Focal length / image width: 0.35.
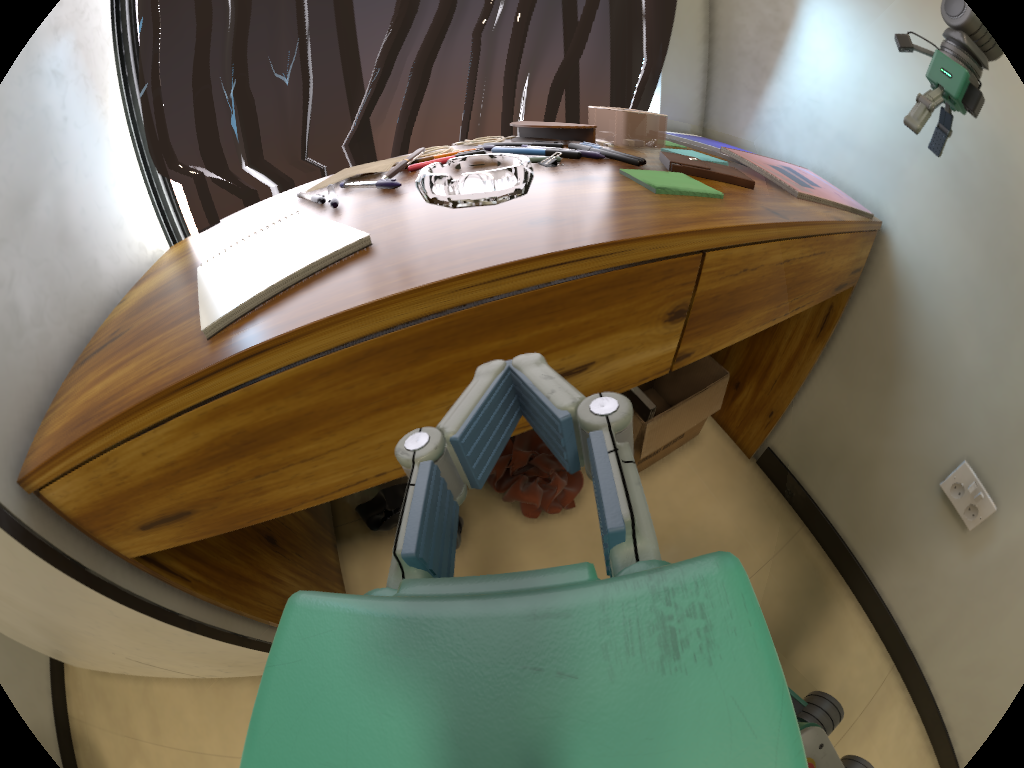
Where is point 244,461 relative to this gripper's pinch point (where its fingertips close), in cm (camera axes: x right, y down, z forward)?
(-17.2, 4.5, 5.3)

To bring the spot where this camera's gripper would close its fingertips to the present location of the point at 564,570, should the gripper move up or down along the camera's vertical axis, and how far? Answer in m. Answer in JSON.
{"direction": "down", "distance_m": 0.023}

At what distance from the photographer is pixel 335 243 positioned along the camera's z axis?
19.9 centimetres

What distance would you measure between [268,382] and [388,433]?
8.4 centimetres

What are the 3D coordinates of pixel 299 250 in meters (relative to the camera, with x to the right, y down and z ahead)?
(-0.144, -0.090, 0.201)

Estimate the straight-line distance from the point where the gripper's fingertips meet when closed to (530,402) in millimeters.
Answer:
13

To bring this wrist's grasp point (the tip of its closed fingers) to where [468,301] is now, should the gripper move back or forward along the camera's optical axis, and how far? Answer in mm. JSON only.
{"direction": "forward", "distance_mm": 51}

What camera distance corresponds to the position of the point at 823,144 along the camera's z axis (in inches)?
15.77

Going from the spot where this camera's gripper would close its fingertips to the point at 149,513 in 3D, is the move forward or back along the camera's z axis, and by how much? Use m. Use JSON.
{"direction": "forward", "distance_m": 0.036}

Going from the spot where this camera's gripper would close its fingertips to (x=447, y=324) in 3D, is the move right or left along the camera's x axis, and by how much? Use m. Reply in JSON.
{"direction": "left", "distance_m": 0.035}

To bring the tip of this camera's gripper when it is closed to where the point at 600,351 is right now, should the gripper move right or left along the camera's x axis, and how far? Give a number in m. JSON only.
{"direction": "right", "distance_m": 0.062}

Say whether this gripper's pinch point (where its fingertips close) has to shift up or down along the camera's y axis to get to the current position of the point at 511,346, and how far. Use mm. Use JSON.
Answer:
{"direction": "up", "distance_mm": 27}

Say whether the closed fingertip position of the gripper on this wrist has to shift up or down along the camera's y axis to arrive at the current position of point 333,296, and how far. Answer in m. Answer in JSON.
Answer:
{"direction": "up", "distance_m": 0.049}

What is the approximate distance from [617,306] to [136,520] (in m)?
0.41

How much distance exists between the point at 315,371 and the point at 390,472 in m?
0.11

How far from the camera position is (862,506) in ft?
1.76

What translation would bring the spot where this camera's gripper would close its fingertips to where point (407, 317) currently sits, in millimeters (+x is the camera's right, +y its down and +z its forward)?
(-53, -37, 43)

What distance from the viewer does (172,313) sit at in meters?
0.19

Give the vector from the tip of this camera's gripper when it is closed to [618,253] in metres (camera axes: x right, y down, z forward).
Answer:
(0.061, -0.081, 0.068)

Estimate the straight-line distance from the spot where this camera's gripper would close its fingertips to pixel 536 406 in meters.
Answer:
0.02
